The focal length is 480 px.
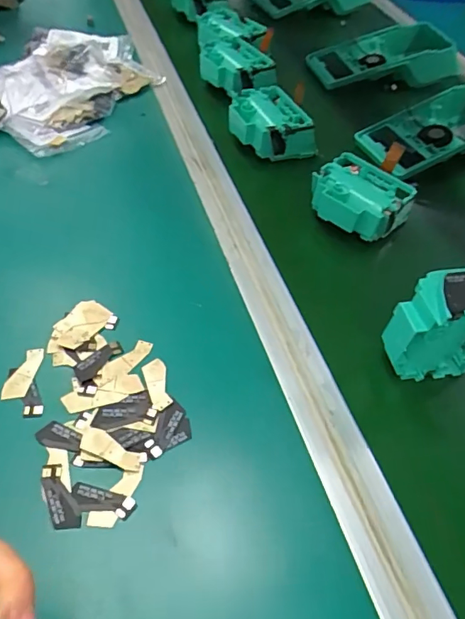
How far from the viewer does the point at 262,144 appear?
1.510 feet

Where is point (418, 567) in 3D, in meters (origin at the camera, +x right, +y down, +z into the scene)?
(0.095, 0.131, 0.241)

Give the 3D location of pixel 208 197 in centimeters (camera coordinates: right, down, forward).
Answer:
(-2.2, -10.2, 43.6)

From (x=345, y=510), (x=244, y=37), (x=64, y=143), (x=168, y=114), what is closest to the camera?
(x=345, y=510)

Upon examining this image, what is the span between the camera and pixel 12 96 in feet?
1.588

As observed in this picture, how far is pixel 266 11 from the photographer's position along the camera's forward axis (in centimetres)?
72.0

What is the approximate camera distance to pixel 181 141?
487mm

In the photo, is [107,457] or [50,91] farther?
[50,91]

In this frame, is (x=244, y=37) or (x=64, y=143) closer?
(x=64, y=143)

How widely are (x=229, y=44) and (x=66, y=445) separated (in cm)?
49.8

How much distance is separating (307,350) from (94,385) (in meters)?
0.143

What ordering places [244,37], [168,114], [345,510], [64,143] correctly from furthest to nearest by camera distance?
[244,37]
[168,114]
[64,143]
[345,510]

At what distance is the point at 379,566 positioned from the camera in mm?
246

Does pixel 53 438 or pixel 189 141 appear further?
pixel 189 141

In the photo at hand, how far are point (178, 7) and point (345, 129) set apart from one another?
303 millimetres

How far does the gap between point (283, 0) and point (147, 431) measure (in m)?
0.690

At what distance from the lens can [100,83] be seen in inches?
19.77

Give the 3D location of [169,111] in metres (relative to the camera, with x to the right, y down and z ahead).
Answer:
(-0.070, -0.220, 0.532)

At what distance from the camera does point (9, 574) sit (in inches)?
6.30

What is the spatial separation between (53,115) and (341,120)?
0.365m

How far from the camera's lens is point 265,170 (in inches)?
18.05

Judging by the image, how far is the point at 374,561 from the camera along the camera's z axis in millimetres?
248

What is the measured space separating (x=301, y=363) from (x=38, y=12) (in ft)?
2.124
